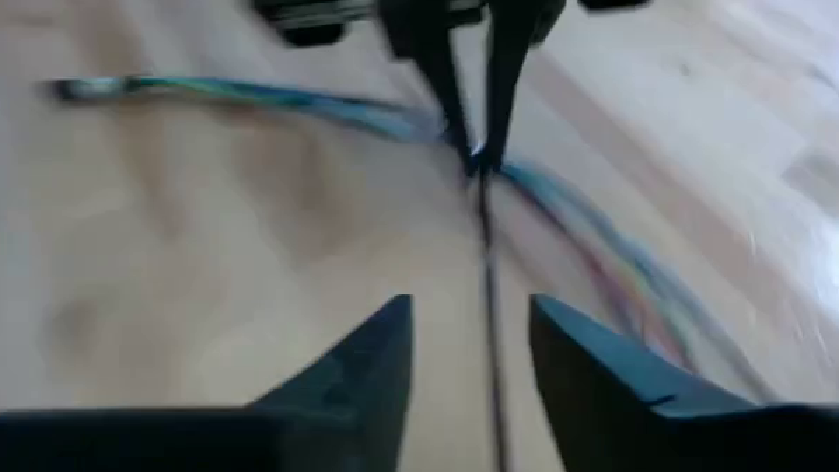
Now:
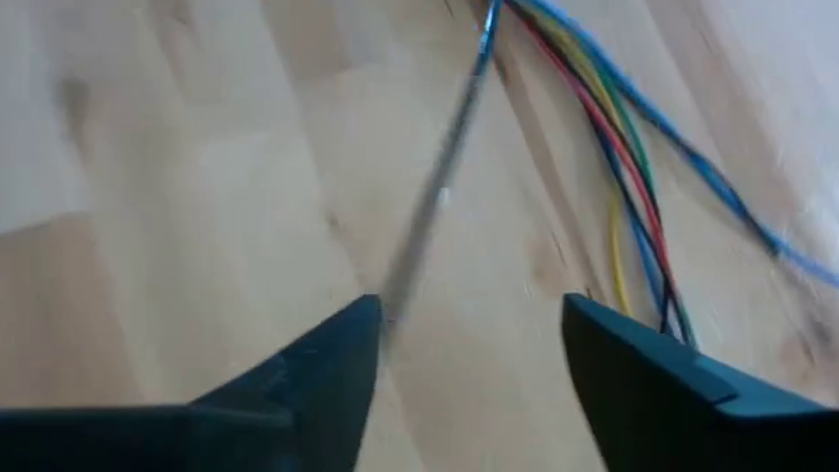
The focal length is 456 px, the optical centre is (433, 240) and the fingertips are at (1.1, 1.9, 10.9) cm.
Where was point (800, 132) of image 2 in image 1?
[759, 219]
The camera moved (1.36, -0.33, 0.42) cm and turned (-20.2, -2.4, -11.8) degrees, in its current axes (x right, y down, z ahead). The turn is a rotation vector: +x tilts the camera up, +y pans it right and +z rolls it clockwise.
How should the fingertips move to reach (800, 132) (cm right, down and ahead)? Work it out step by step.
In image 1: (759, 219)
Lens distortion: small, but the parallax is too slight for a reliable depth
Depth by eye ≈ 21.5 cm
Right of the camera ≈ 17.6 cm
Down from the camera ≈ -5.2 cm
From the fingertips = (right, down, depth) - fingertips = (17.6, -5.2, 21.5) - (1.1, 1.9, 10.9) = (16.5, -7.1, 10.6) cm
Would closing now pinch that exact spot? no
